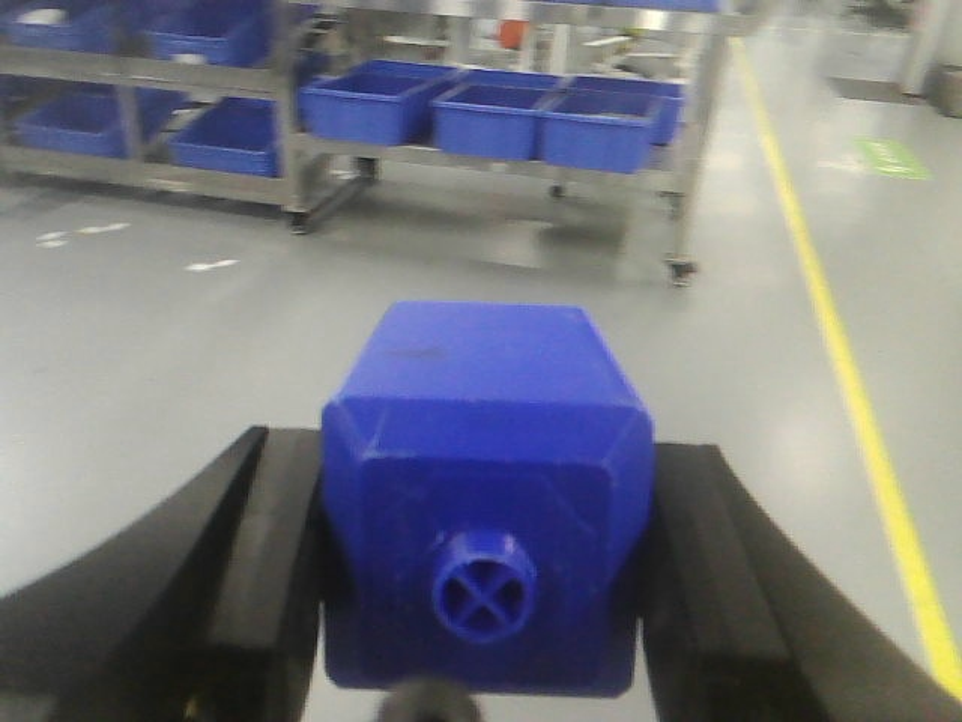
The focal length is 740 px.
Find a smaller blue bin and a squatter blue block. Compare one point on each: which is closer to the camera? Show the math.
Smaller blue bin: pixel (592, 131), depth ≈ 223.6 cm
Squatter blue block: pixel (489, 450), depth ≈ 8.9 cm
Comparison: 8.9 < 223.6
Closer: squatter blue block
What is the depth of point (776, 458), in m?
1.737
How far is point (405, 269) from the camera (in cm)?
242.9
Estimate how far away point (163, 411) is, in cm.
182.6
